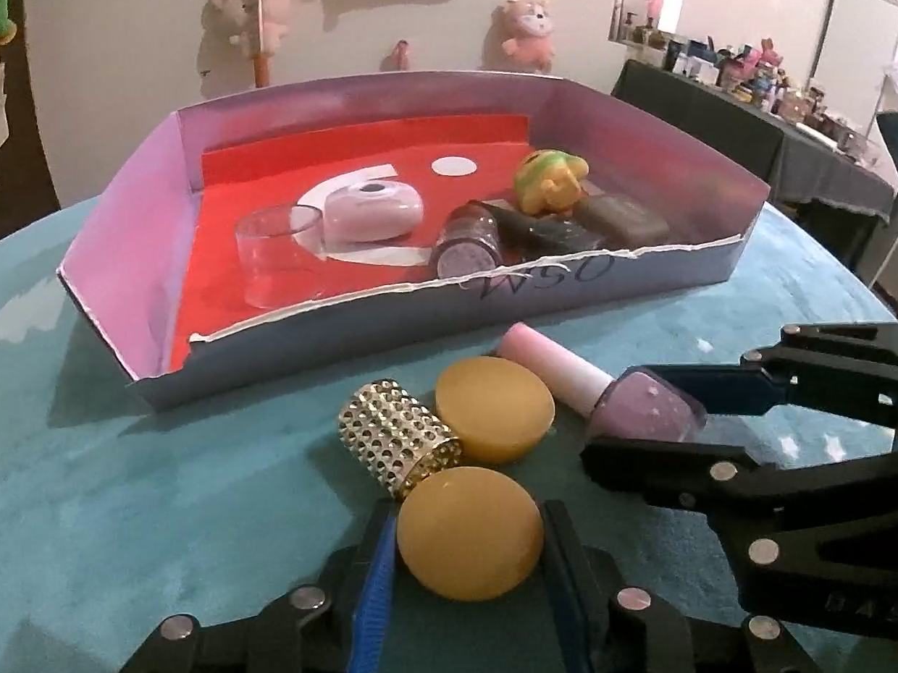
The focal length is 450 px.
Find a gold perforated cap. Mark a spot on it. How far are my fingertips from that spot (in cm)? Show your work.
Where the fingertips would meet: at (466, 516), depth ≈ 13.1 cm
Gold perforated cap: at (399, 447), depth ≈ 12.0 cm
Ahead = object depth - fingertip depth = 12.0 - 13.1 = -1.1 cm
Right of the fingertips ≈ -1.8 cm
Down from the fingertips ≈ -2.2 cm
Distance = sqrt(ahead^2 + right^2 + down^2) = sqrt((-1.1)^2 + (-1.8)^2 + (-2.2)^2) = 3.0 cm
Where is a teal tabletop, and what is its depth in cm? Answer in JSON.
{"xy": [109, 517], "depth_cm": 11.0}
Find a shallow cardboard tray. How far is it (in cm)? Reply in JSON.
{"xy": [399, 307], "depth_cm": 14.0}
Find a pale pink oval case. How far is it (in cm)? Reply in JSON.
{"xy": [374, 209], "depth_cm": 19.9}
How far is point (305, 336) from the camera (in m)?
0.133
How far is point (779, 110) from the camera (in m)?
1.107
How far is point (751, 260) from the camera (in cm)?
26.4
